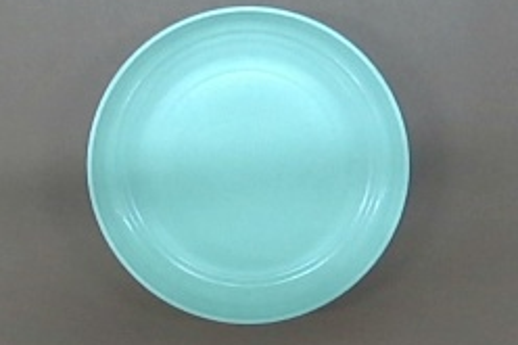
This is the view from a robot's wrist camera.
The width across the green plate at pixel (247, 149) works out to 7.7 inches.
